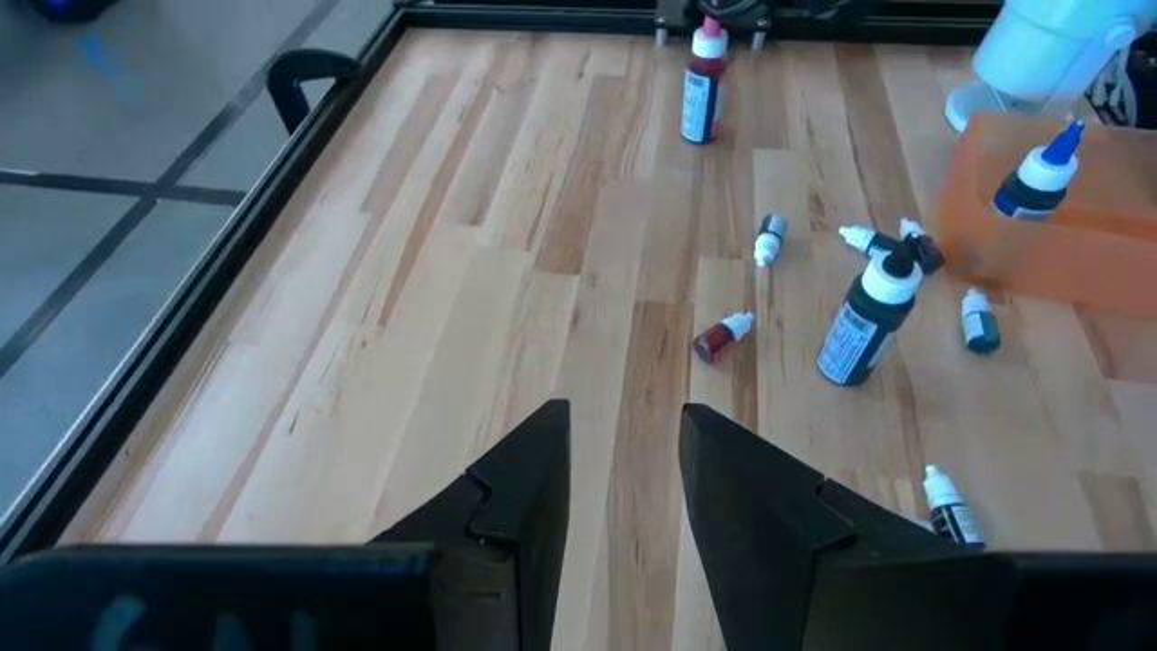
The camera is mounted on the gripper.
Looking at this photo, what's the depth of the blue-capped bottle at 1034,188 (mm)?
362 millimetres
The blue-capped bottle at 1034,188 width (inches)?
1.2 inches
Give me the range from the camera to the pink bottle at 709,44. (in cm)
46.8 centimetres
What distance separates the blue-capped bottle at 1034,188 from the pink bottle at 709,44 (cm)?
25.3 centimetres
